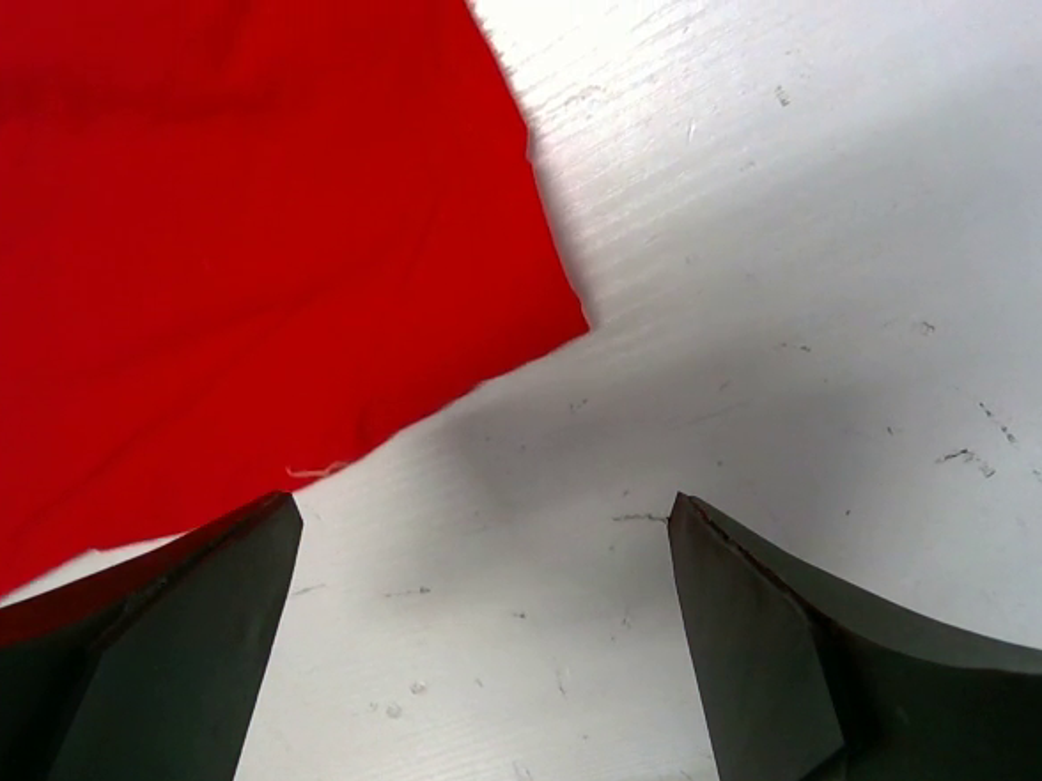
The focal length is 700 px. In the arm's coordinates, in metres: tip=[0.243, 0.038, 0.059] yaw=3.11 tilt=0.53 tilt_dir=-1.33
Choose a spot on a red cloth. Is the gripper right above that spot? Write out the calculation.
Red cloth: at (247, 229)
Going straight down, the gripper lands at: (520, 427)
Error right in the image ≈ -0.074 m
Error up in the image ≈ 0.053 m
Image right, in the arm's axes = (cos(yaw), sin(yaw)) = (cos(3.11), sin(3.11)) = (-1.000, 0.032)
Image up, in the arm's axes = (-sin(yaw), cos(yaw)) = (-0.032, -1.000)
Move = error right · image right + error up · image up = -0.074 · (-1.000, 0.032) + 0.053 · (-0.032, -1.000) = (0.072, -0.055) m
New position = tip + move = (0.243, 0.038) + (0.072, -0.055) = (0.315, -0.017) m
Distance to move = √(0.072² + (-0.055)²) = 0.091 m
Lined up (within 0.02 m)? 0.091 ≥ 0.02, so no
